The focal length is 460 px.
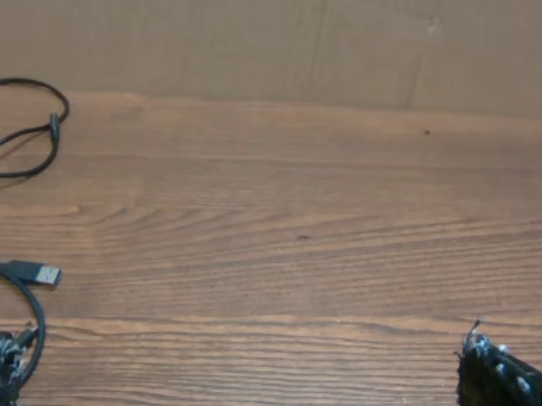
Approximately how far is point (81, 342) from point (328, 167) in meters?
0.309

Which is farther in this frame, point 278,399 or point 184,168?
point 184,168

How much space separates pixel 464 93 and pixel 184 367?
1.852 ft

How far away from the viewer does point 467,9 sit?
593 millimetres

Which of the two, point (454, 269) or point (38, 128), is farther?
point (38, 128)

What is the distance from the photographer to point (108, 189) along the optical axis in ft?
1.347

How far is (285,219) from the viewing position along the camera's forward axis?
0.409 metres

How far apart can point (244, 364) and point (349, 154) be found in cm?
30.5

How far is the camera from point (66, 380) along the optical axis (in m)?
0.257

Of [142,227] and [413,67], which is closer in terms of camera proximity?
[142,227]

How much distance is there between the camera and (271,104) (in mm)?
610

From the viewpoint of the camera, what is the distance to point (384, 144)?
1.813 feet

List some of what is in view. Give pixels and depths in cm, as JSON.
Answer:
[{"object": "brown cardboard wall", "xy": [359, 17], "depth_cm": 58.1}, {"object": "silver-tipped plug", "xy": [48, 276], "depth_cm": 31.0}]

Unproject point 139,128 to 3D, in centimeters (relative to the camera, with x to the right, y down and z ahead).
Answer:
(-15.1, -8.6, 51.4)

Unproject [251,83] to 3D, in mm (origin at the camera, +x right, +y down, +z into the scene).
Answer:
(-27, -161, 609)

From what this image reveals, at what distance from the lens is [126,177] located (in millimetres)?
431

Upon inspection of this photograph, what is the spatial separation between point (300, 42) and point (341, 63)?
0.208 ft

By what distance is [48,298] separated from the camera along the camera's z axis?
0.301m
